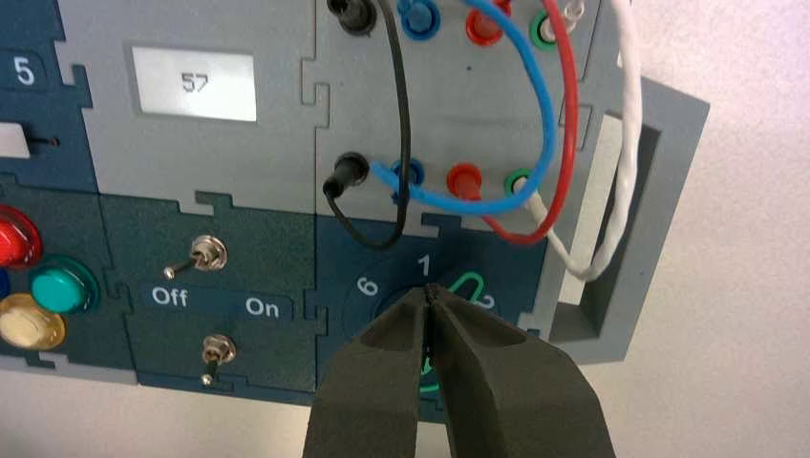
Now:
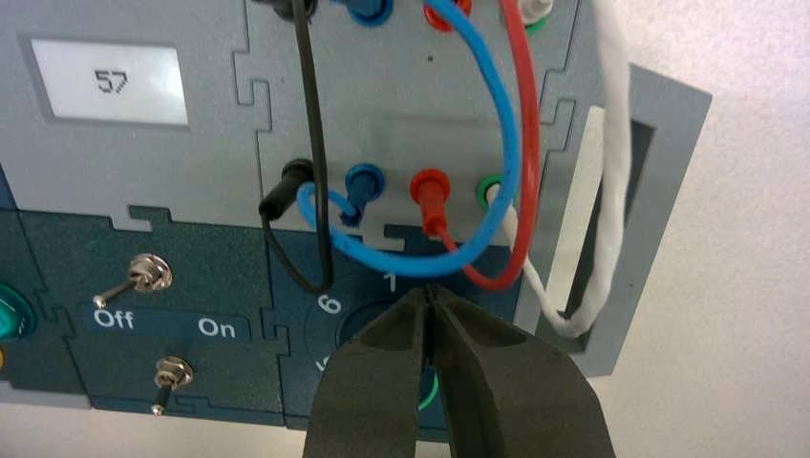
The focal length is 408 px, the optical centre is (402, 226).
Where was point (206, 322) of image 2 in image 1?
[253, 302]
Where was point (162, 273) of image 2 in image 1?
[220, 253]
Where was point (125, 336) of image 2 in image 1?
[178, 313]
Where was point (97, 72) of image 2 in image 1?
[184, 75]
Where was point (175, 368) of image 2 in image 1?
[221, 345]
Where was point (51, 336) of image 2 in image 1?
[111, 311]
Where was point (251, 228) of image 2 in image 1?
[303, 214]
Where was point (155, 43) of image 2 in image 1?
[236, 51]
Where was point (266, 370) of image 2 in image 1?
[303, 349]
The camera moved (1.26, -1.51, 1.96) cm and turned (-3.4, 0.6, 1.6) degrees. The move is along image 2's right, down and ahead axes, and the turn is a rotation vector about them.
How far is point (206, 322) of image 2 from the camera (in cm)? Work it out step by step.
Match in image 1: (253, 302)
Lens distortion: small
Without the rotation = (253, 302) rotated by (3.4, -0.6, -1.6) degrees = (251, 282)
Parallax in x = 251 - 206 = 45 px
Pixels from centre = 251 - 402 = -151 px
Depth = (focal length * move right - pixels from centre * move ahead) / parallax = (408 * 1.26 - (-151) * 1.96) / 45 = (514.08 - (-295.96)) / 45 = 810.04 / 45 = 18.0 cm
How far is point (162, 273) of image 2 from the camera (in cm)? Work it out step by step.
Match in image 1: (220, 253)
Lens distortion: small
Without the rotation = (220, 253) rotated by (3.4, -0.6, -1.6) degrees = (216, 234)
Parallax in x = 216 - 162 = 54 px
Pixels from centre = 216 - 402 = -186 px
Depth = (focal length * move right - pixels from centre * move ahead) / parallax = (408 * 1.26 - (-186) * 1.96) / 54 = (514.08 - (-364.56)) / 54 = 878.64 / 54 = 16.3 cm
